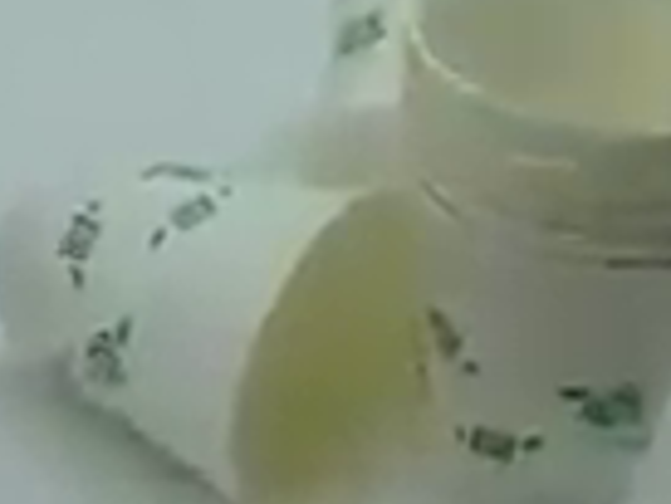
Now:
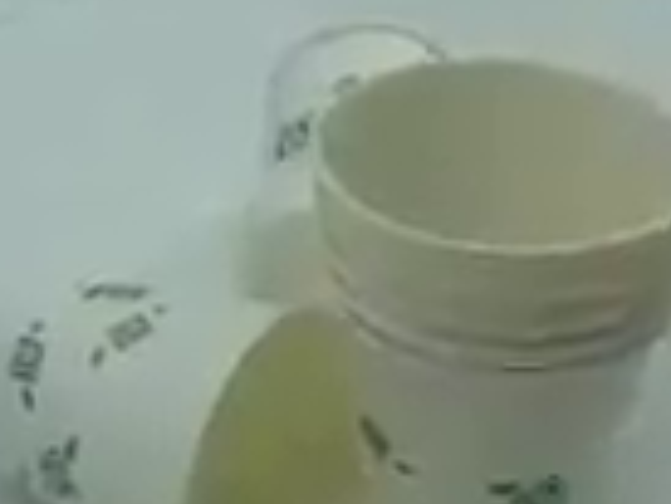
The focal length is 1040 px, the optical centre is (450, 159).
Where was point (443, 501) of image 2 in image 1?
[509, 405]
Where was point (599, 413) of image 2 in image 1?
out of view
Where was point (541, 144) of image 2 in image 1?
[629, 45]
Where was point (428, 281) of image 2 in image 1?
[523, 164]
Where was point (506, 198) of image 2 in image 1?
[591, 98]
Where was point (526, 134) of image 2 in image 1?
[614, 34]
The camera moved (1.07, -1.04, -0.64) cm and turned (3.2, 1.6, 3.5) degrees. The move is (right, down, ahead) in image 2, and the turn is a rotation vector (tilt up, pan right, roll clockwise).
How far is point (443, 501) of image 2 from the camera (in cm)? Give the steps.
In image 1: (509, 405)
Lens distortion: too large to triangulate
Depth by eye ≈ 20.0 cm
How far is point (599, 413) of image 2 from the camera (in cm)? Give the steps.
In image 1: out of view, so can't triangulate
Depth by eye ≈ 19.2 cm
